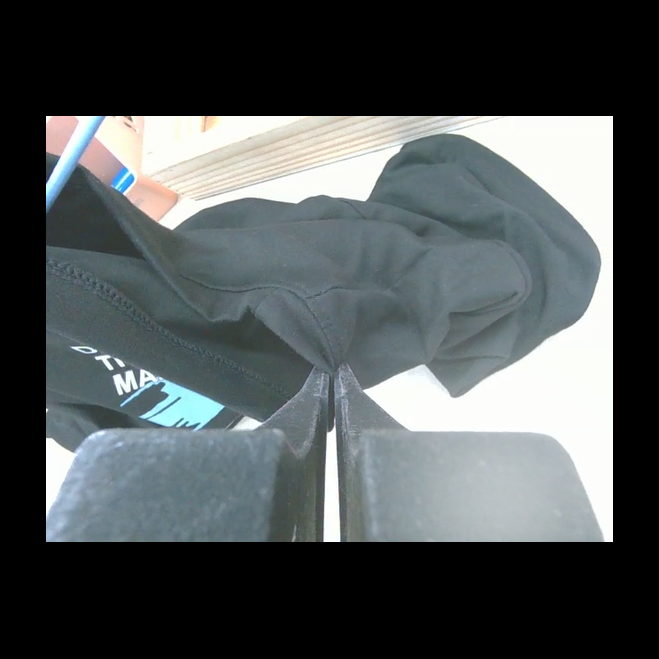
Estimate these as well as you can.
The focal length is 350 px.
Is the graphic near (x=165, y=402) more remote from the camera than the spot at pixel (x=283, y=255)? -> yes
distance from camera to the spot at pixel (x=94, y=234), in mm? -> about 136mm
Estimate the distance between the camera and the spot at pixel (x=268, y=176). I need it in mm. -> about 279mm
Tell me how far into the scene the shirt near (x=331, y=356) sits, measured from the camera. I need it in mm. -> about 132mm
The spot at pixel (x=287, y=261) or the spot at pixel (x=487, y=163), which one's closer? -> the spot at pixel (x=287, y=261)
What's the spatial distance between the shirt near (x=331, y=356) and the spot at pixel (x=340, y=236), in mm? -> about 73mm
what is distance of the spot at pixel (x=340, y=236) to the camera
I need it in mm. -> about 176mm
